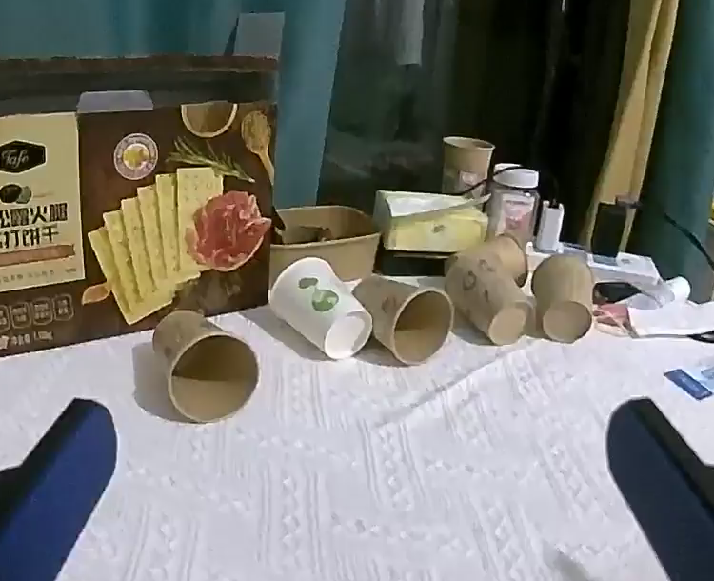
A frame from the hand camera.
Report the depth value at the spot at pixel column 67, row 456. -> approx. 9.1 cm
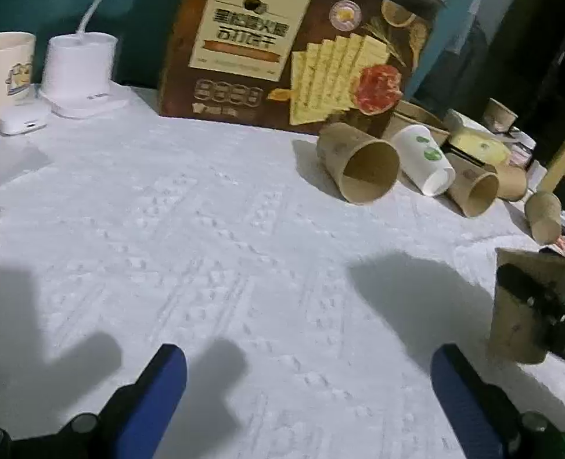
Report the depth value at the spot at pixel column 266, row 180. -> approx. 34.3 cm
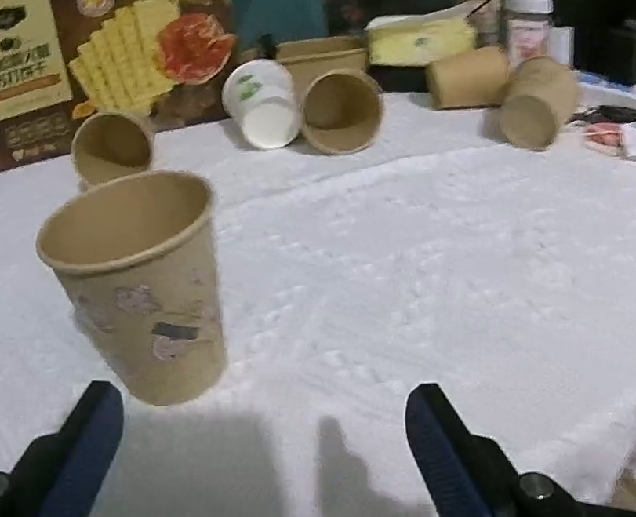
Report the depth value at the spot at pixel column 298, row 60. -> approx. 52.5 cm
